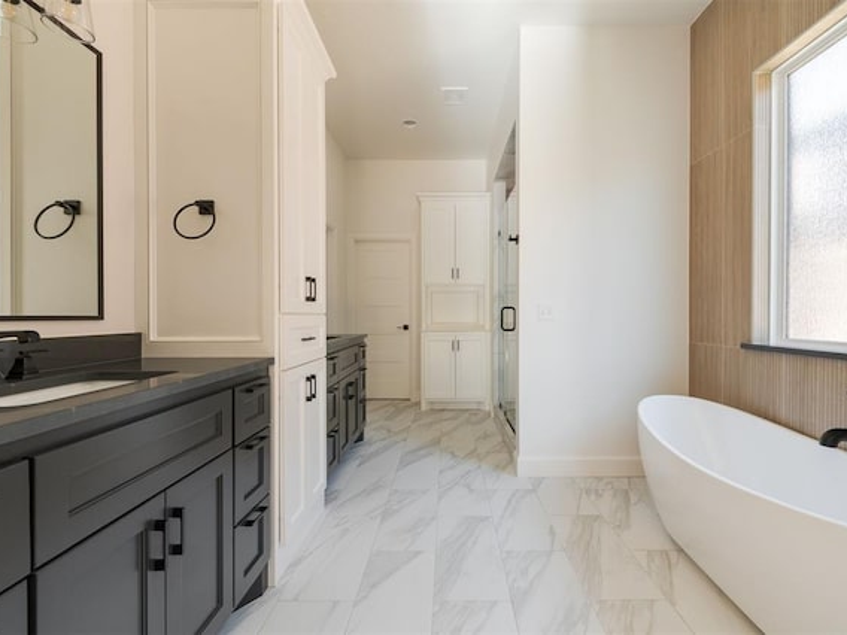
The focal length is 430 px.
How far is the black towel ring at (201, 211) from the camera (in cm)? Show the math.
Endpoints: (172, 220), (216, 219)
Real span ≈ 17.0 cm
Apparent span = √((216 - 172)² + (220 - 219)²) = 44 px
Distance = focal length · real span / apparent span = 430 · 17.0 / 44 = 166.1 cm
